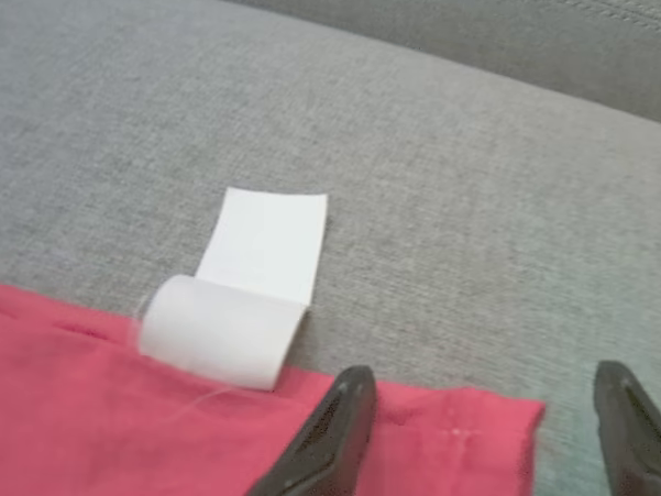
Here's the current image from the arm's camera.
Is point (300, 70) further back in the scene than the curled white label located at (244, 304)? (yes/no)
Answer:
yes
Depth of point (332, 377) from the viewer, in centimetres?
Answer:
11.5 cm
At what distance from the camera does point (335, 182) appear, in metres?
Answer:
0.161 m
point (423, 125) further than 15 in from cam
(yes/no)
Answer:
no
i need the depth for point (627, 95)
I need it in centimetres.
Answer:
29.7 cm
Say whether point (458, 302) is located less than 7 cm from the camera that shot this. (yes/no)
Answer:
no
